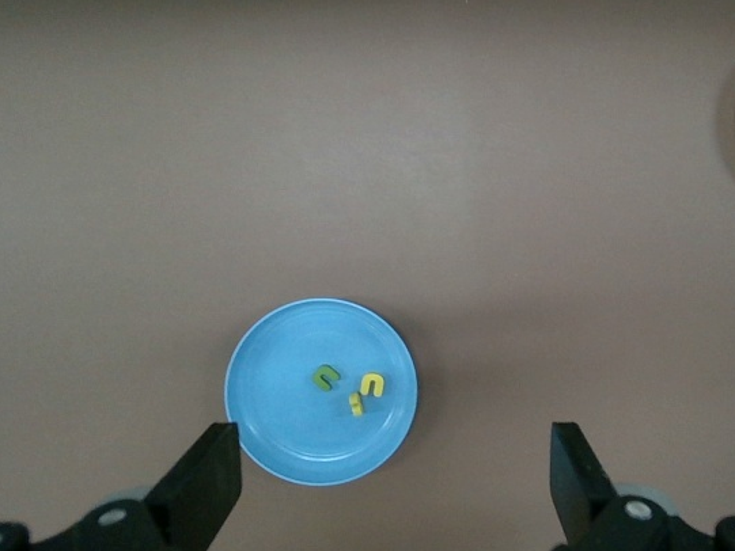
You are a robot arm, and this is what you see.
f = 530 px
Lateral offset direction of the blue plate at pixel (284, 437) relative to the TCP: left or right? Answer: left
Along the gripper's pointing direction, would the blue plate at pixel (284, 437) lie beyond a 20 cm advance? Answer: yes
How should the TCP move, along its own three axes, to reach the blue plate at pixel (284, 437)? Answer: left: 14.6 cm, down: 18.9 cm and forward: 38.0 cm
